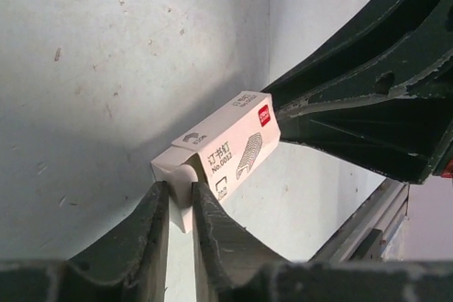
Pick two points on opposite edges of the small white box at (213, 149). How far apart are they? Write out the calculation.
Real size ≈ 3.2 cm
Edge pixels: (194, 127), (242, 182)
Size in the image = √((242 - 194)² + (182 - 127)²) = 73 px
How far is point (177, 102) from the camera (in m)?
0.16
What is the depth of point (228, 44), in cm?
18.6
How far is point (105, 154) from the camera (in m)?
0.13
